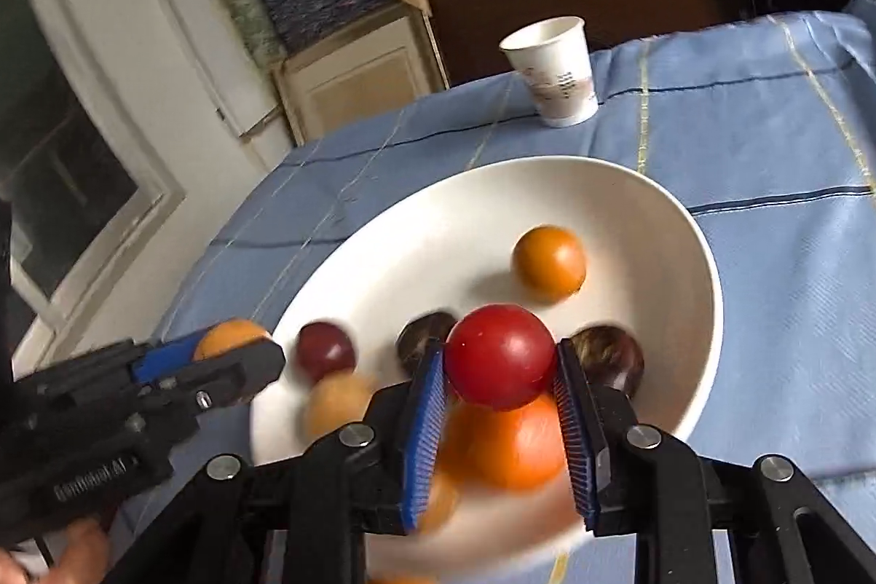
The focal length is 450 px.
With the gripper fingers opening to 4.2 cm, is the red tomato near <500, 352> too wide to fit between them? Reply YES or NO.
NO.
For reaching the red tomato near <500, 352>, does the paper cup go up or down in the picture?
down
